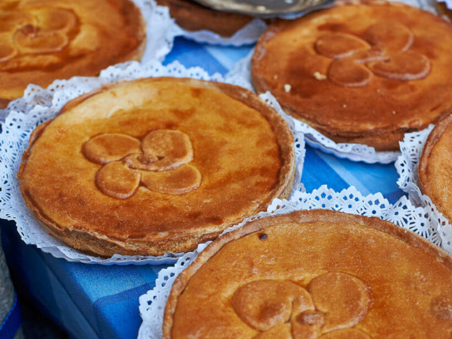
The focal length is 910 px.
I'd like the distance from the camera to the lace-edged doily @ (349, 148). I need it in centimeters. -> 82.8 centimeters
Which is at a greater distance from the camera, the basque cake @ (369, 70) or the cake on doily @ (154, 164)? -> the basque cake
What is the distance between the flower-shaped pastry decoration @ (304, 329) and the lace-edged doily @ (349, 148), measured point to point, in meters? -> 0.224 meters
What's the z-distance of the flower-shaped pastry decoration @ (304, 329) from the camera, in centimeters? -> 65.9 centimeters
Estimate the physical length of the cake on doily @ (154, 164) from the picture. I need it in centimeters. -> 23.4 centimeters
